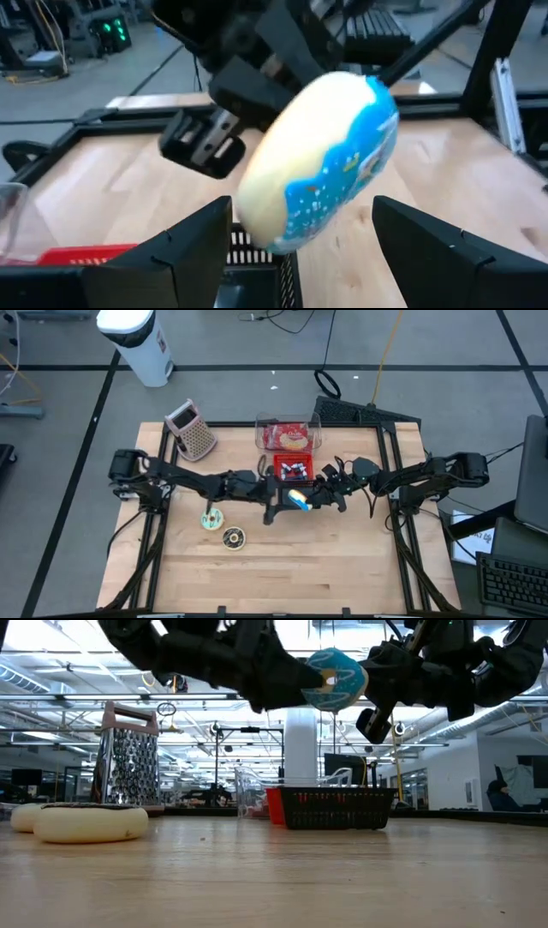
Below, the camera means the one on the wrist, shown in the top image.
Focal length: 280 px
1. For the fingers to point straight at the doughnut seen at column 321, row 163, how much horizontal and vertical travel is needed (cm)?
0.3 centimeters to the right and 2.7 centimeters up
